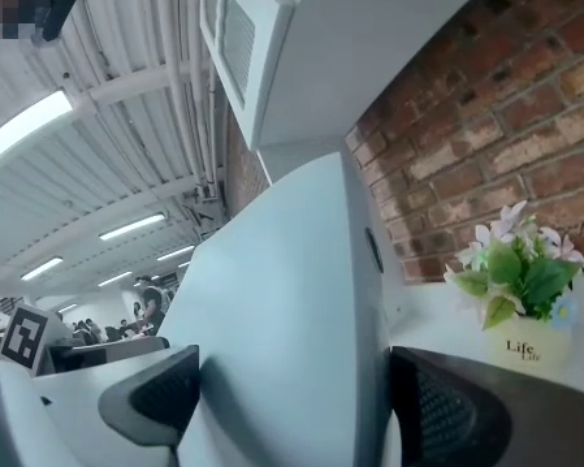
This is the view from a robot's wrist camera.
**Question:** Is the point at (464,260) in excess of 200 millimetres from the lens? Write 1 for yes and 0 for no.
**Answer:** 1

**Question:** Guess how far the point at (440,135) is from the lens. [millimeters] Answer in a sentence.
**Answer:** The point at (440,135) is at a depth of 343 millimetres.

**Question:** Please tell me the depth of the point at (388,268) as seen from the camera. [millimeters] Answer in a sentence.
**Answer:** Along the camera's viewing axis, the point at (388,268) is 455 millimetres out.

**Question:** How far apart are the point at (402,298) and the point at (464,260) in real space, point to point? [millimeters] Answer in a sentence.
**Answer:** The point at (402,298) and the point at (464,260) sit about 245 millimetres from each other.

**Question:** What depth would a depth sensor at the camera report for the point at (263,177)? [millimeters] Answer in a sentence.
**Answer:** From where the picture was taken, the point at (263,177) is about 1461 millimetres away.

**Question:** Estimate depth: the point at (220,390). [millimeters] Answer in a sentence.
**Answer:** In this image, the depth of the point at (220,390) is roughly 66 millimetres.

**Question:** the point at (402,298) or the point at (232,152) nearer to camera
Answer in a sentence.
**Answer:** Weighing the point at (402,298) against the point at (232,152) for camera distance, the nearer is the point at (402,298).

